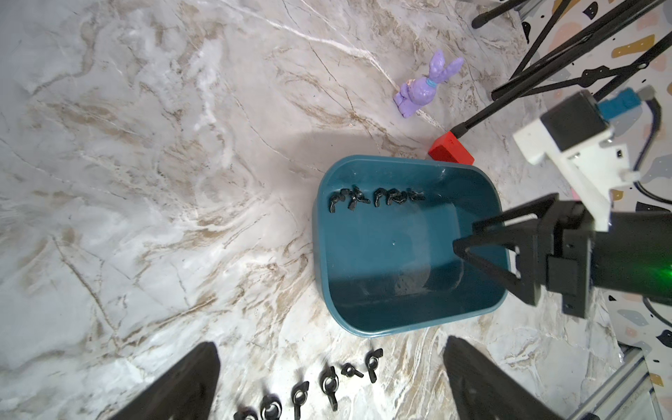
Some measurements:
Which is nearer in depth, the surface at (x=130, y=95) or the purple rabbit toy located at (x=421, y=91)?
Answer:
The surface at (x=130, y=95) is in front.
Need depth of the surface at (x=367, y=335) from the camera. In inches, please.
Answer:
The depth is 8.1 in.
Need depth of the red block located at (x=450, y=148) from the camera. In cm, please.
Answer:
I'd estimate 33.1 cm.
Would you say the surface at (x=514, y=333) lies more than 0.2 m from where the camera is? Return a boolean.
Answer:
True
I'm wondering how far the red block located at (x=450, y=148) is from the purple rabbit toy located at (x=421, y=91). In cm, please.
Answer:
Around 8.5 cm, point to point.
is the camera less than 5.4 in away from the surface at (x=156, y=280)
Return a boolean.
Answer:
False
